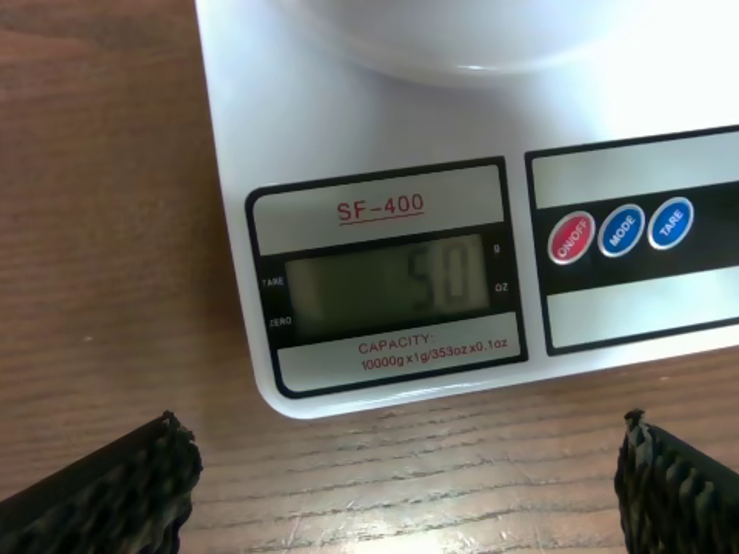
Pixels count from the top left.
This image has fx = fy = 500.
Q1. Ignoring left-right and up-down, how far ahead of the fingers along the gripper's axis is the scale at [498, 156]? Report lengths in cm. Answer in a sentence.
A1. In the gripper's forward direction, the gap from the tips to the scale at [498, 156] measures 6.2 cm.

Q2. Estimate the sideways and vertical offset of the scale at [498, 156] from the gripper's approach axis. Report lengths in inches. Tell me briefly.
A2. Move the gripper 0.9 in right and 1.7 in up.

